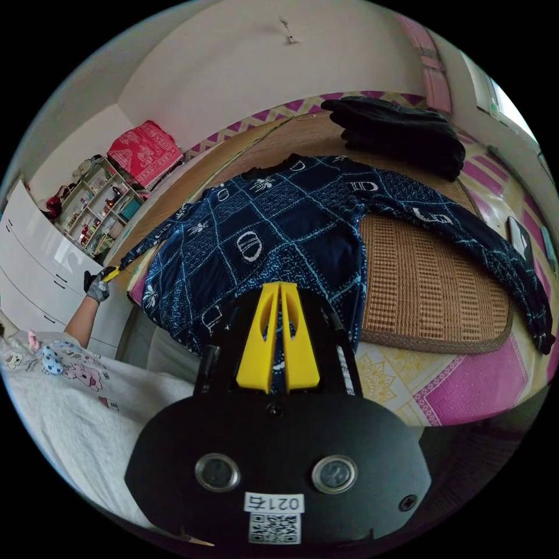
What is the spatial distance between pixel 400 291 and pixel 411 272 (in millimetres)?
43

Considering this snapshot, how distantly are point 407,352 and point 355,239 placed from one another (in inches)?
7.90

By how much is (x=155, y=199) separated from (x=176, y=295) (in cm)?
177.8

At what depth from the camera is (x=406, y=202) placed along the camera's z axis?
0.900 feet

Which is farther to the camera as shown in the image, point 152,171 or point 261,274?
point 152,171

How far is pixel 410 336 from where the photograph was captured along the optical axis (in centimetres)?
18.4

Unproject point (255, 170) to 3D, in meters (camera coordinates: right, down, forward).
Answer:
(-0.110, -0.476, 0.589)

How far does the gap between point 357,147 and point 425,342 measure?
65.9 cm

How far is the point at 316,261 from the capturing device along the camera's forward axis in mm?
282

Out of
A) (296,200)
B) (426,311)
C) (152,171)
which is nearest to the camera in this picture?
(426,311)

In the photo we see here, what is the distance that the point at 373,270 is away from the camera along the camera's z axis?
255mm

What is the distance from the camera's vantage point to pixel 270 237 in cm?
34.5

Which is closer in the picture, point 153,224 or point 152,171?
point 153,224

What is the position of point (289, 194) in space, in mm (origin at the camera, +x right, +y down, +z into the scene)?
(21, -257, 428)

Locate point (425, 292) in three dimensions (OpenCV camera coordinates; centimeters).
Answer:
(22.6, 1.1, 20.3)

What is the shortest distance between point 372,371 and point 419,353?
2.96 inches

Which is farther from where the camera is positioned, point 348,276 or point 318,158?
point 318,158

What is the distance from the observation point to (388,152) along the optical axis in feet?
1.22

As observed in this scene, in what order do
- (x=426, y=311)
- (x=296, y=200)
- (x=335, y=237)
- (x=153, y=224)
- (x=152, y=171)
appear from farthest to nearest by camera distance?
(x=152, y=171)
(x=153, y=224)
(x=296, y=200)
(x=335, y=237)
(x=426, y=311)

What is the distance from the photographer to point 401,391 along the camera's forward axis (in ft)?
0.53

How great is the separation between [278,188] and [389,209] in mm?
333

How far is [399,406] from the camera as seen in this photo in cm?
15.4

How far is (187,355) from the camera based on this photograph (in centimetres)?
50.9
